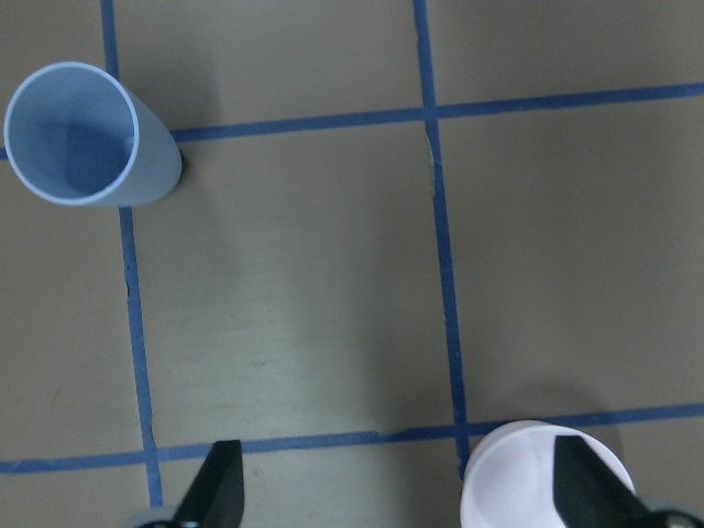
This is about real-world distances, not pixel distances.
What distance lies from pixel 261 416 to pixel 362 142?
0.221 metres

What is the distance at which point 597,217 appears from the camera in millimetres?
382

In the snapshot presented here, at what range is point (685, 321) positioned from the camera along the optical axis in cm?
38.3

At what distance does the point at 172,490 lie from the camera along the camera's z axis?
389mm

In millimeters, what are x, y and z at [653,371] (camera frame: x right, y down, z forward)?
(225, 79, 384)

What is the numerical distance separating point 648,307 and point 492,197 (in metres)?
0.144

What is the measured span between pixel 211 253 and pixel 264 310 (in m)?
0.059

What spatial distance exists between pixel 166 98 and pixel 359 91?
0.145 metres

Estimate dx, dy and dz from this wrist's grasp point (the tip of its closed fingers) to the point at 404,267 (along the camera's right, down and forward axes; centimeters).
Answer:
(2.5, -5.6, 22.4)

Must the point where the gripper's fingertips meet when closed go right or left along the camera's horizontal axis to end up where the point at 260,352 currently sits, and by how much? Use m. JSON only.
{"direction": "left", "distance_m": 0.084}

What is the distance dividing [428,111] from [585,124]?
0.386ft

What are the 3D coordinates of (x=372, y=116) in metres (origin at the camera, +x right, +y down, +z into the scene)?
(0.013, -0.113, 0.383)

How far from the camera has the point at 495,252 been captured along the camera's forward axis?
384 mm

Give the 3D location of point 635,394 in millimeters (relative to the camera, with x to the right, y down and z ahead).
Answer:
(211, 97, 384)

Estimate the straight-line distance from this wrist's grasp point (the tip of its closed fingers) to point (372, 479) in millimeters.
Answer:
250

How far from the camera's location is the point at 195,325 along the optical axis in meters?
0.387

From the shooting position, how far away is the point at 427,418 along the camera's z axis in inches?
15.20

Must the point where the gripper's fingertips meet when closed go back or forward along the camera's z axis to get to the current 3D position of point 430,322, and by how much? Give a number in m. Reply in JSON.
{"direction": "forward", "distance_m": 0.225}

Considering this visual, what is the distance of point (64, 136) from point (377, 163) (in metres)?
0.212

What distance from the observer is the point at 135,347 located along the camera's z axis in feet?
1.270

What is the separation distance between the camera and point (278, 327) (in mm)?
386

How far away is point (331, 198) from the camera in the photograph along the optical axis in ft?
1.260
